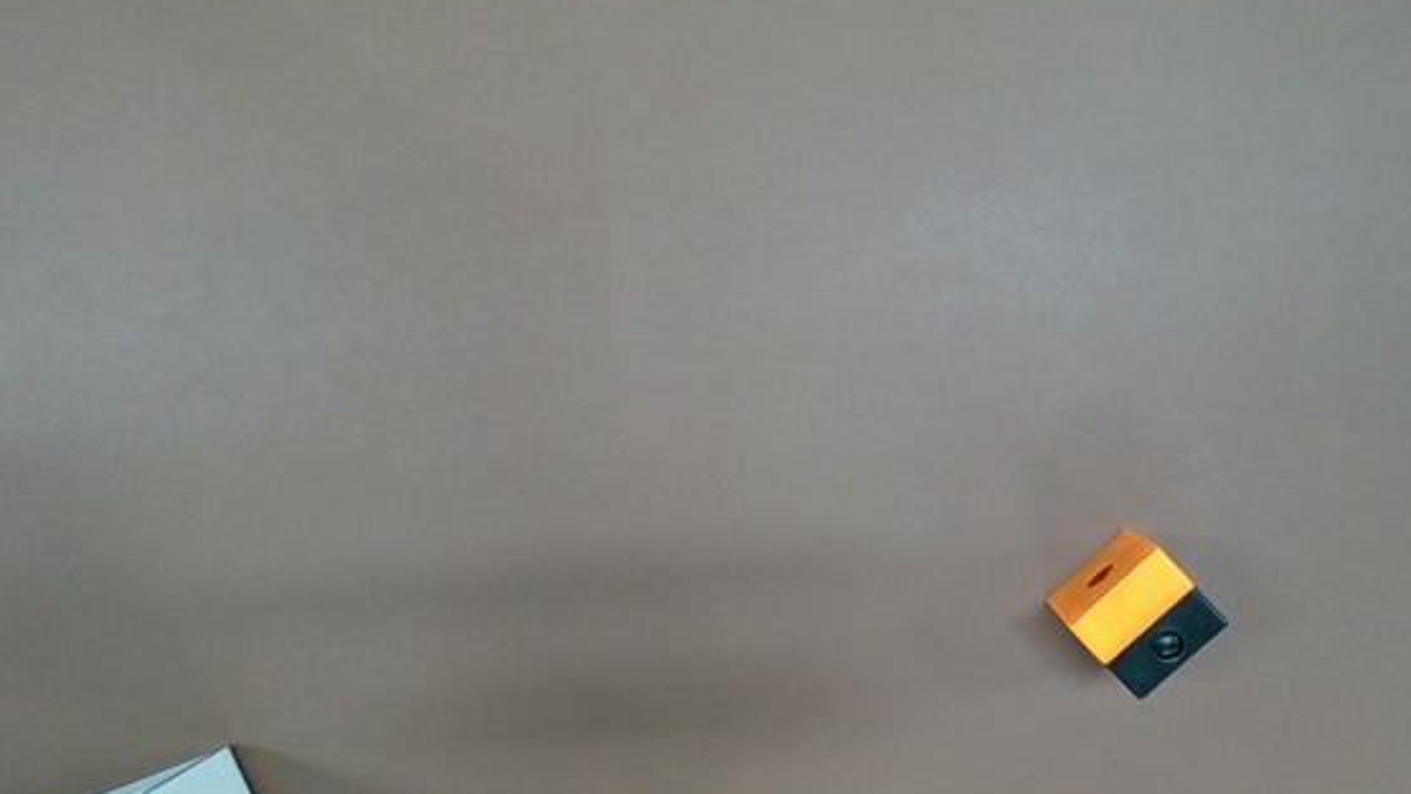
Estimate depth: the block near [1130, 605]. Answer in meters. The block near [1130, 605] appears at a camera distance of 0.580 m.
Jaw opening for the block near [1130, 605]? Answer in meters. The block near [1130, 605] is approximately 0.085 m in width.
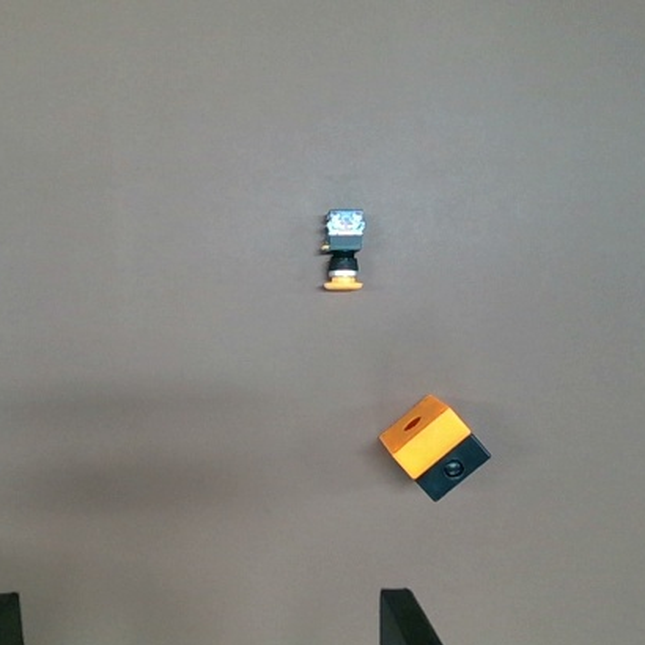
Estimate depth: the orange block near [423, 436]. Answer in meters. The orange block near [423, 436] appears at a camera distance of 0.579 m.
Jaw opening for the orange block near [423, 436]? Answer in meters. The orange block near [423, 436] is approximately 0.071 m in width.
